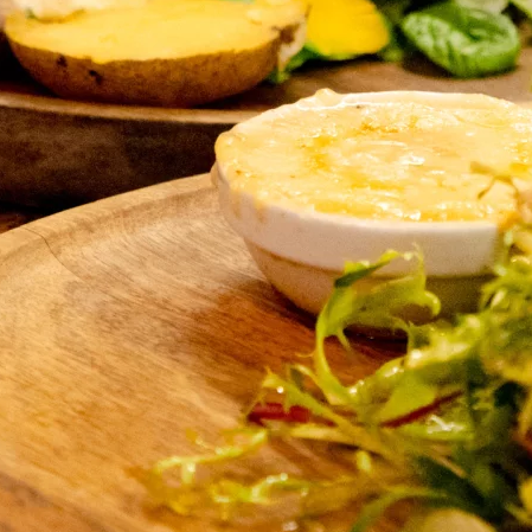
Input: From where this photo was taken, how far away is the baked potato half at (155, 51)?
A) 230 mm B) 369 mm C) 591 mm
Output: C) 591 mm
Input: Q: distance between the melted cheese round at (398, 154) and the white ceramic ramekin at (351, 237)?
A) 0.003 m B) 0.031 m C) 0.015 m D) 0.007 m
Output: B) 0.031 m
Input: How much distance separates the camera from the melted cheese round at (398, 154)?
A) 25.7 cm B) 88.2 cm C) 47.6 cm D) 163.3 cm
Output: C) 47.6 cm
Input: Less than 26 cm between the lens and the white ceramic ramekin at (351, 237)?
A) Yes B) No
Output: B) No
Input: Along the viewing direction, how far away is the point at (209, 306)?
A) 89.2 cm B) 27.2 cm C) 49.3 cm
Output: C) 49.3 cm
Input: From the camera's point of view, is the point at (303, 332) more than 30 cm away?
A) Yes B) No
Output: A) Yes
